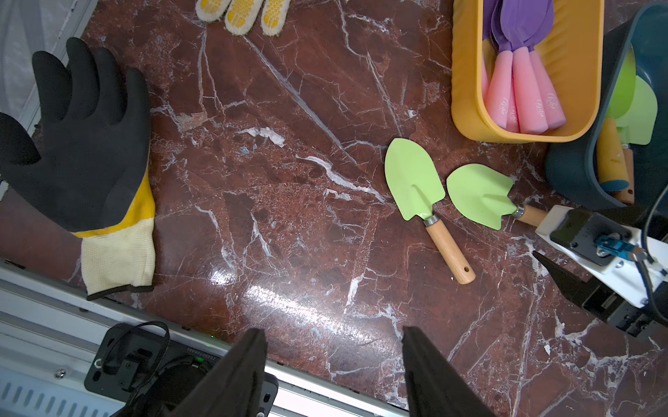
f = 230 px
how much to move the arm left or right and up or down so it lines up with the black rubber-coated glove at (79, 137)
Left 0.245 meters, then up 0.042 meters.
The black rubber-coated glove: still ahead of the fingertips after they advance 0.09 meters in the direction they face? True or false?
True.
